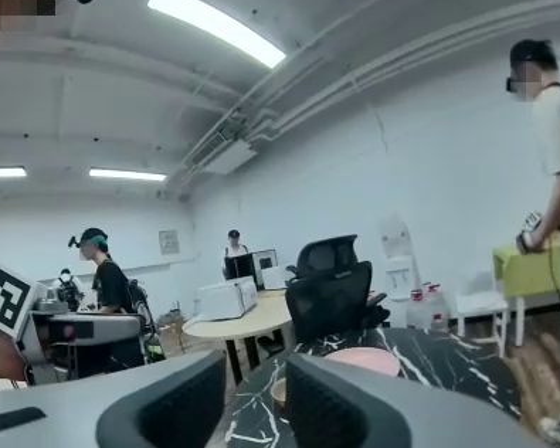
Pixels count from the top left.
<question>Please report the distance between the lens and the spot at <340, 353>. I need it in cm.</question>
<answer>Approx. 64.4 centimeters.</answer>
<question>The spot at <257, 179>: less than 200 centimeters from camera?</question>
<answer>No.</answer>
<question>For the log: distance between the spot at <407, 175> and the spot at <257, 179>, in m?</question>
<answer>Approx. 2.318 meters.</answer>
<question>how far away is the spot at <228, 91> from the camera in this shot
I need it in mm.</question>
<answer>Approx. 2576 millimeters.</answer>
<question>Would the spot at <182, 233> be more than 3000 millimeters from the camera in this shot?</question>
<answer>Yes.</answer>
